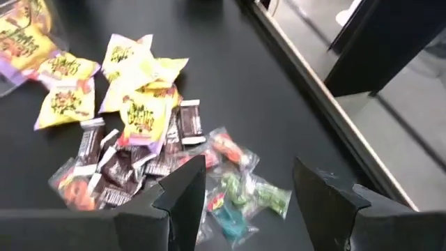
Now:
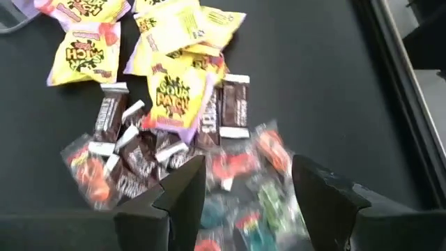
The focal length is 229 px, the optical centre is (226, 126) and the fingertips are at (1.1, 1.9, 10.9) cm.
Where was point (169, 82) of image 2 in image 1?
[137, 108]
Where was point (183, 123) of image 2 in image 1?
[151, 136]
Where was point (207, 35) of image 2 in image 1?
[161, 75]
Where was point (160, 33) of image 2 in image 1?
[125, 78]
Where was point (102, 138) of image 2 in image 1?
[85, 162]
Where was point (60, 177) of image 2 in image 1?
[49, 199]
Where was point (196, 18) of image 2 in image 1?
[151, 65]
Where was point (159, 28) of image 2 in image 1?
[124, 75]
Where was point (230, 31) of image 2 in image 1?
[178, 70]
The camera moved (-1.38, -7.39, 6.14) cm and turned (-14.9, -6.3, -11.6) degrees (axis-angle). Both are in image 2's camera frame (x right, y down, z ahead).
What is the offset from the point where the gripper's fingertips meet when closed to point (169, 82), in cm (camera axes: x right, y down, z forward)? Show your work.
In image 1: (137, 108)
Lens distortion: small
Corrected for the turn = (137, 108) rotated by (14.9, 6.3, 11.6) degrees = (172, 32)
Disparity in y = 32 − 82 = -50 px
Pixels from centre = 32 − 126 = -94 px
Depth = (focal length × move down − pixels from centre × move ahead) ÷ disparity = (229 × (-7.39) − (-94) × 6.14) ÷ (-50) = (-1692.31 − (-577.16)) ÷ (-50) = -1115.15 ÷ (-50) = 22.3 cm
Right of the camera = (x − centre x) × depth ÷ focal length = (169 − 226) × 22.3 ÷ 229 = -5.6 cm
Down from the camera = (y − centre y) × depth ÷ focal length = (82 − 126) × 22.3 ÷ 229 = -4.3 cm
From the fingertips = (right, down, depth) − fingertips = (-5.6, -4.3, 22.3) − (1.1, 1.9, 10.9) = (-6.7, -6.2, 11.4) cm
Between the fingers? no
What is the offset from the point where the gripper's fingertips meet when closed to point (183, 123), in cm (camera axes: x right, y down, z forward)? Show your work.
In image 1: (151, 136)
Lens distortion: small
Corrected for the turn = (151, 136) rotated by (14.9, 6.3, 11.6) degrees = (182, 64)
Disparity in y = 64 − 123 = -59 px
Pixels from centre = 64 − 126 = -62 px
Depth = (focal length × move down − pixels from centre × move ahead) ÷ disparity = (229 × (-7.39) − (-62) × 6.14) ÷ (-59) = (-1692.31 − (-380.68)) ÷ (-59) = -1311.63 ÷ (-59) = 22.2 cm
Right of the camera = (x − centre x) × depth ÷ focal length = (183 − 226) × 22.2 ÷ 229 = -4.2 cm
Down from the camera = (y − centre y) × depth ÷ focal length = (123 − 126) × 22.2 ÷ 229 = -0.3 cm
From the fingertips = (right, down, depth) − fingertips = (-4.2, -0.3, 22.2) − (1.1, 1.9, 10.9) = (-5.3, -2.2, 11.3) cm
Between the fingers? no
